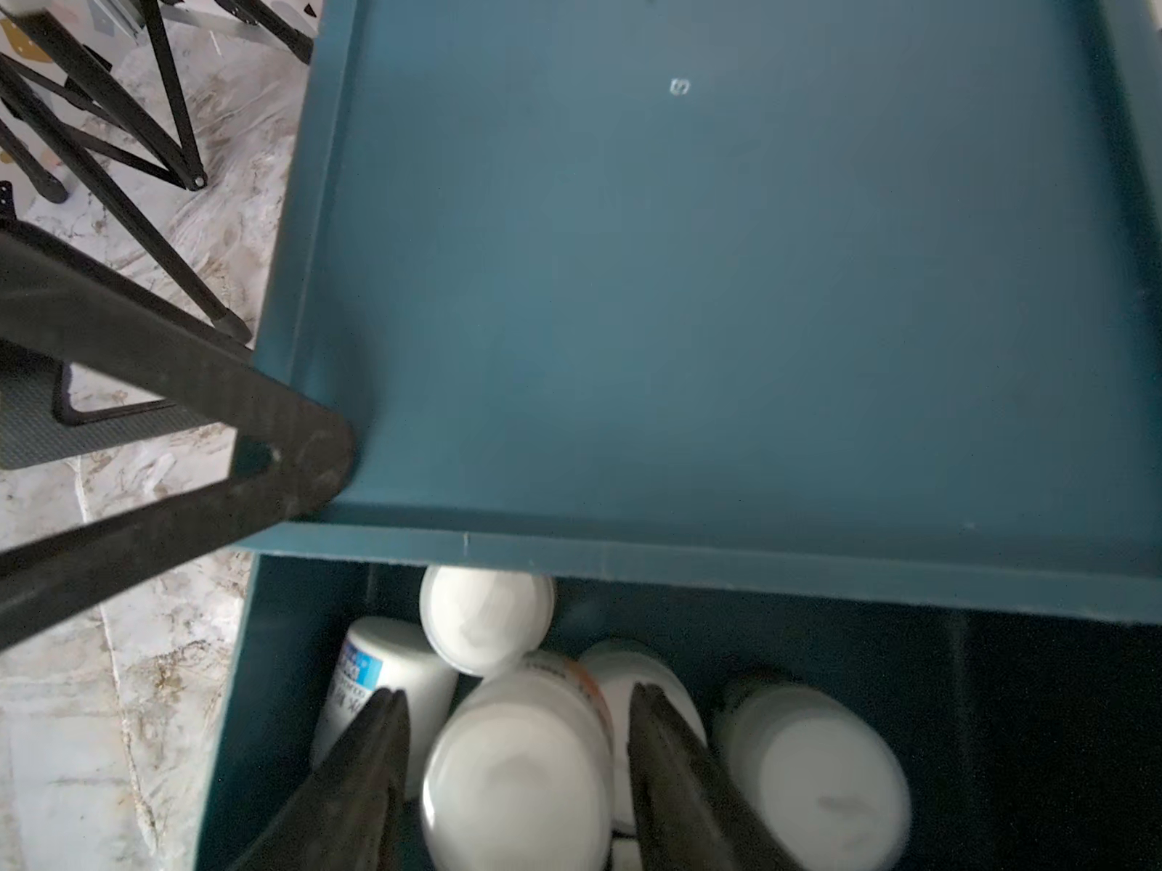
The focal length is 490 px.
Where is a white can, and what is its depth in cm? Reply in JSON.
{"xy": [516, 787], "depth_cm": 8.1}
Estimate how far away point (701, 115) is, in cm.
10.8
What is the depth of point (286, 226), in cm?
11.4
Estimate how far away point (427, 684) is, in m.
0.123
